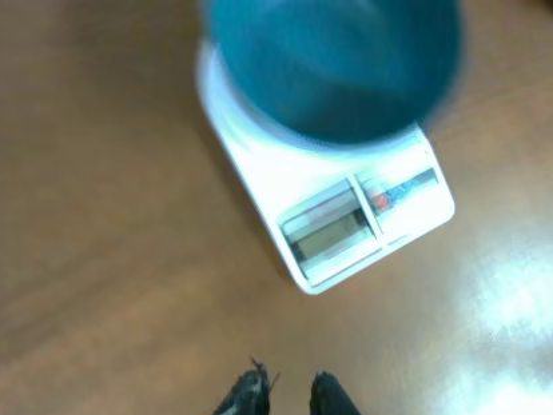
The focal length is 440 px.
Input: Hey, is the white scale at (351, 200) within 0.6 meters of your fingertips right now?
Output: yes
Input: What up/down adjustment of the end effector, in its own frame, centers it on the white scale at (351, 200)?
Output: 0.050 meters down
